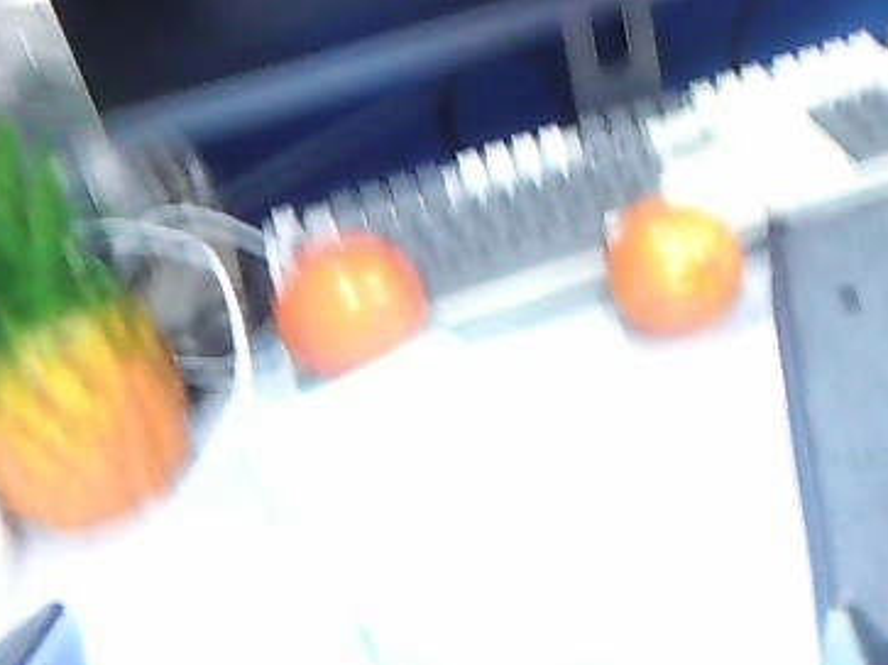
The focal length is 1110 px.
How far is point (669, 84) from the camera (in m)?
0.804
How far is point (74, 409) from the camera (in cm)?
52.5
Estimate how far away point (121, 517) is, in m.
0.555
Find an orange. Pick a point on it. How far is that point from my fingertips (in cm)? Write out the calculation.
Where the fingertips would meet: pixel (447, 621), depth: about 9.5 cm
Orange: pixel (673, 260), depth: about 57.9 cm
Ahead = object depth - fingertip depth = 57.9 - 9.5 = 48.4 cm
Right of the fingertips: about 7.1 cm
Down from the fingertips: about 0.6 cm
Straight-line distance = sqrt(ahead^2 + right^2 + down^2) = sqrt(48.4^2 + 7.1^2 + 0.6^2) = 48.9 cm
